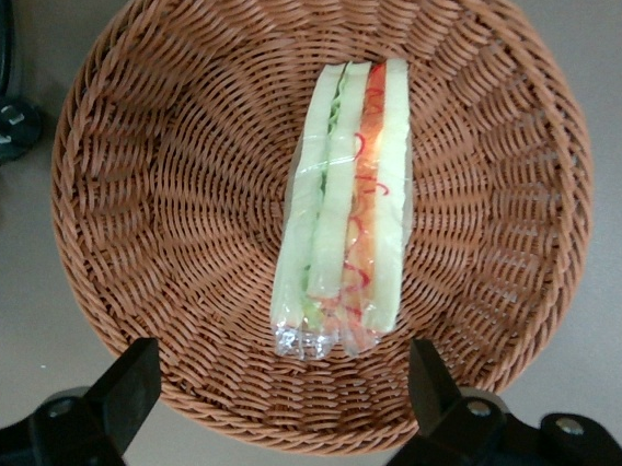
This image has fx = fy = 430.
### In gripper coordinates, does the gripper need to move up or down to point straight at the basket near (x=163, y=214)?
Move up.

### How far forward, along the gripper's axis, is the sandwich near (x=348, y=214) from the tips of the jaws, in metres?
Close to 0.021 metres.

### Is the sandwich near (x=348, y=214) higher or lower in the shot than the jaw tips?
The sandwich near (x=348, y=214) is higher in the shot.

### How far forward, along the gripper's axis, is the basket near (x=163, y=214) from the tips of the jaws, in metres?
Close to 0.121 metres.

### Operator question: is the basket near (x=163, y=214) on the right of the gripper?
No.

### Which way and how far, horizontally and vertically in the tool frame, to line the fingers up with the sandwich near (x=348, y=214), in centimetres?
You'd move 2.4 centimetres right and 4.7 centimetres up.

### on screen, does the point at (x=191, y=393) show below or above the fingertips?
In the frame, the point at (x=191, y=393) is below the fingertips.

